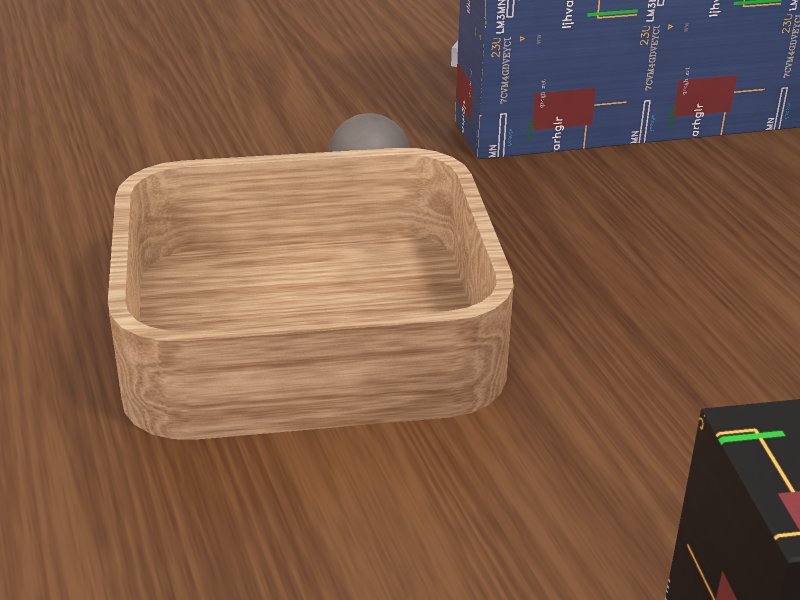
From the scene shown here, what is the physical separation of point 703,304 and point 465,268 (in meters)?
0.132

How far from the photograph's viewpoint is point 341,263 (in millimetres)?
714

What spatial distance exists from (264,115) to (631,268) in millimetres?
296

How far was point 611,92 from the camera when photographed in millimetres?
820

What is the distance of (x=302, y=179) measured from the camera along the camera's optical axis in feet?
2.322

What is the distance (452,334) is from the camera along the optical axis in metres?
0.579

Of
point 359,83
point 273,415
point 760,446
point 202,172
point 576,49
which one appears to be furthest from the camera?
point 359,83

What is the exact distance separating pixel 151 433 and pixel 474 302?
18.3cm

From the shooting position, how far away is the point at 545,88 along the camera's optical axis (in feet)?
2.648

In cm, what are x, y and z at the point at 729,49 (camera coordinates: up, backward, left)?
(16.3, -82.2, -21.5)

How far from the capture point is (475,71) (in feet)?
2.643

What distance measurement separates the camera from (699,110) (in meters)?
0.843

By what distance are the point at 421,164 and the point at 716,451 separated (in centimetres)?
39.3

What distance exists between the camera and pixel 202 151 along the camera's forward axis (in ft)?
2.724

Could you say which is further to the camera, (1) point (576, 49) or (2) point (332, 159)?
(1) point (576, 49)

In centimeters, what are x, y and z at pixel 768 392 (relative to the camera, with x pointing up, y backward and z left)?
(-4.6, -62.6, -18.3)

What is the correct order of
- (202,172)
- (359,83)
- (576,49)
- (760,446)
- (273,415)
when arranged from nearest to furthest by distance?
(760,446)
(273,415)
(202,172)
(576,49)
(359,83)

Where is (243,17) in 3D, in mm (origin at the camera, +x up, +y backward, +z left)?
(229, -1024, 127)

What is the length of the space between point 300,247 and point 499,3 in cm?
19.5

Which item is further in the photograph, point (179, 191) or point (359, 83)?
point (359, 83)

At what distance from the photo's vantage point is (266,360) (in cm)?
57.2

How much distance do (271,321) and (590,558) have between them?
22.3cm
